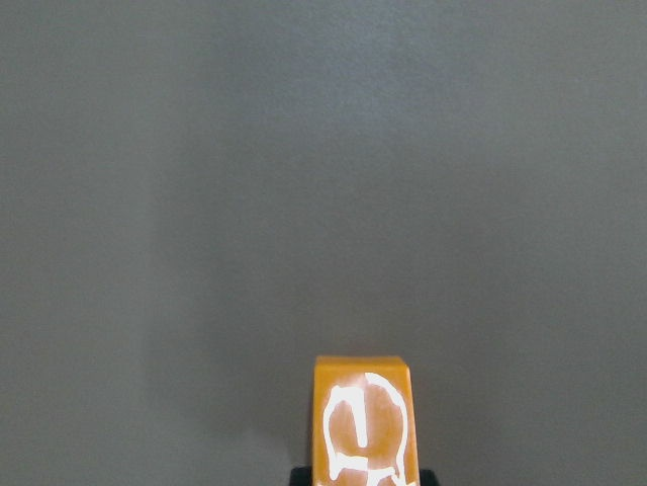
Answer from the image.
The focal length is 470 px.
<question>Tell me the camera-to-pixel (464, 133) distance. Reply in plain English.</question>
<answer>Its depth is about 0.187 m.</answer>
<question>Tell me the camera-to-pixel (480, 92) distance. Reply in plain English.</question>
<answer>Its depth is about 0.188 m.</answer>
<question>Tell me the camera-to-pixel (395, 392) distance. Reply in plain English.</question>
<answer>Its depth is about 0.149 m.</answer>
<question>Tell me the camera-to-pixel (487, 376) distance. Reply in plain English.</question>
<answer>Its depth is about 0.180 m.</answer>
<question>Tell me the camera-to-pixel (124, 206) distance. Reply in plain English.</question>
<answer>Its depth is about 0.187 m.</answer>
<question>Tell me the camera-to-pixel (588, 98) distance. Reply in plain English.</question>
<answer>Its depth is about 0.187 m.</answer>
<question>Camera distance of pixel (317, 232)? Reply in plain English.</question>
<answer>Estimated at 0.185 m.</answer>
